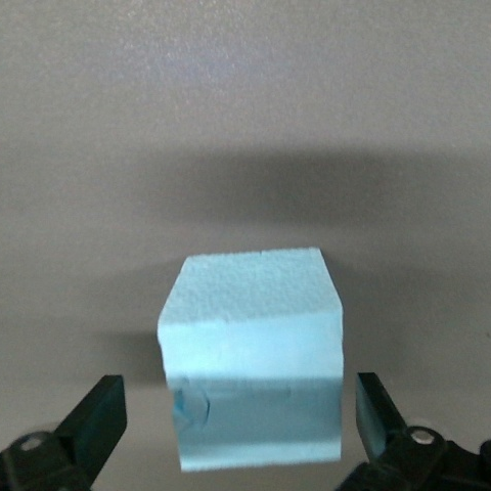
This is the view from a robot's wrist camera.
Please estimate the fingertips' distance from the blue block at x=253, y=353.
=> 2.0 in
